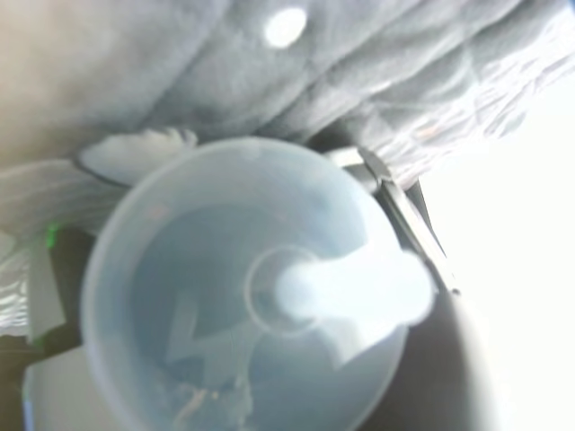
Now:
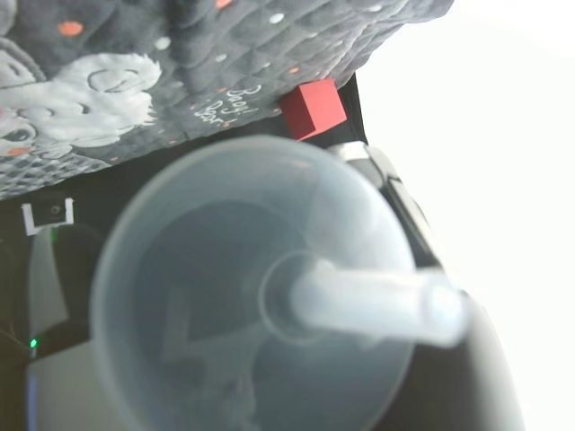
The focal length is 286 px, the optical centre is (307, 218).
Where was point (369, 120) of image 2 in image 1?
[436, 218]
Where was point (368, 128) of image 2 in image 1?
[436, 226]
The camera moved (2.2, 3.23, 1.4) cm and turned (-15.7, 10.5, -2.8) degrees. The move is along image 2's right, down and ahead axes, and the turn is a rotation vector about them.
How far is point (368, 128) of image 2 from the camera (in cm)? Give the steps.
In image 1: (436, 226)
Lens distortion: small
Corrected for the turn = (436, 226) rotated by (15.7, -10.5, 2.8) degrees = (381, 153)
Disparity in y = 153 - 128 = 25 px
Pixels from centre = 153 - 218 = -65 px
Depth = (focal length * move down - pixels from centre * move ahead) / disparity = (286 * 3.23 - (-65) * 1.4) / 25 = (923.78 - (-91)) / 25 = 1014.78 / 25 = 40.6 cm
